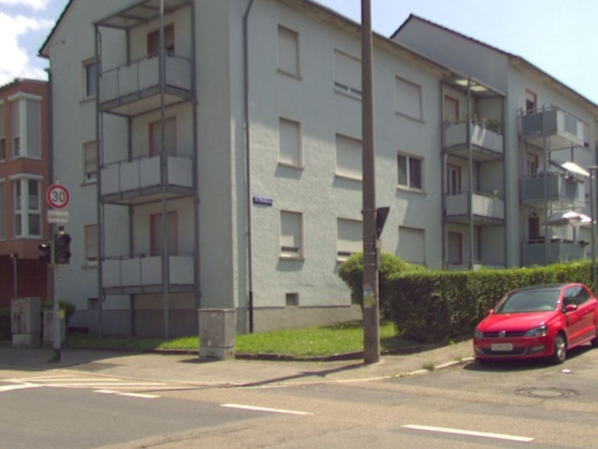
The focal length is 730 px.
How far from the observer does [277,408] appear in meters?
10.4

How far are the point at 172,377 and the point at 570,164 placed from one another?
95.2ft

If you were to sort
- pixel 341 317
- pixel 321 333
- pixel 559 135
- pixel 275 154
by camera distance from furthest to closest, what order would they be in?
pixel 559 135, pixel 341 317, pixel 275 154, pixel 321 333

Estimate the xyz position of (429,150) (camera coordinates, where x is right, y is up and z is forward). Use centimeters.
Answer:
(514, 281, 2954)

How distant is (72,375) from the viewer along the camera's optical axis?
16.2 metres

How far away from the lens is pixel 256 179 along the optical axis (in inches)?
839

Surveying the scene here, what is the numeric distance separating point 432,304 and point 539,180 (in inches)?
711

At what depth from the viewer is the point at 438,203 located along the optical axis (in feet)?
98.2

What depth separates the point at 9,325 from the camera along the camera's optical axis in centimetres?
2298

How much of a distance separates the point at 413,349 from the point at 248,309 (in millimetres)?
5941

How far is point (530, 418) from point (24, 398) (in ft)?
25.8

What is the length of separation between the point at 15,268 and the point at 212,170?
465 inches

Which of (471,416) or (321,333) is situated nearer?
(471,416)

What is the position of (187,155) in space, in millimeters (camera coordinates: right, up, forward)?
(-3302, 1973, 21737)

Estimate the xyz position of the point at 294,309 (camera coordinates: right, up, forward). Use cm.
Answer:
(-12, -257, 2242)

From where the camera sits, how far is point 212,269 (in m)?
20.8

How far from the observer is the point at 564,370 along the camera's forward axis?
13.5m

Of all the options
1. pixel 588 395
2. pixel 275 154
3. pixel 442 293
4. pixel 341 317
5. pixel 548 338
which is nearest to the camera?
pixel 588 395

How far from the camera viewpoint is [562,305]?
14.3 metres

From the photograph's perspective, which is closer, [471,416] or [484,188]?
[471,416]

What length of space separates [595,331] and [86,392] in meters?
10.4

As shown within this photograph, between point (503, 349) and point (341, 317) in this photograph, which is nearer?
point (503, 349)

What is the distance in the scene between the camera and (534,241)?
3198 centimetres
